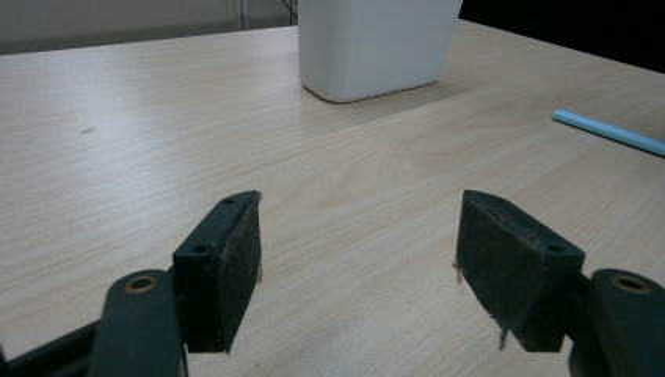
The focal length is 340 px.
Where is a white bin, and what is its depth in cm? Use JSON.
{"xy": [377, 43], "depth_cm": 27.2}
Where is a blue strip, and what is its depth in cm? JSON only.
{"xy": [609, 132], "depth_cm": 27.6}
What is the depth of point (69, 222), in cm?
16.6
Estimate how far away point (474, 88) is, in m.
0.346
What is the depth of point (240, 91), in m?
0.302
